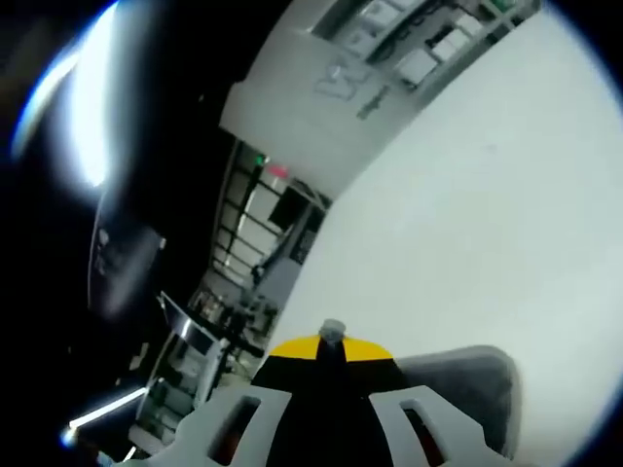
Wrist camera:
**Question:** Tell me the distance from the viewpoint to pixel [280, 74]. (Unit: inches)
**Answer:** 76.4

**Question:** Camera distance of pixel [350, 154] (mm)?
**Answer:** 2480

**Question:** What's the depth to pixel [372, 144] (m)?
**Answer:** 2.335

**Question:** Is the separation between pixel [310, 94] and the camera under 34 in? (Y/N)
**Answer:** N

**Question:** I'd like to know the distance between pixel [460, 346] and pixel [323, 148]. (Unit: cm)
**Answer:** 271.1

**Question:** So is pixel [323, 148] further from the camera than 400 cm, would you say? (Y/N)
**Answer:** N

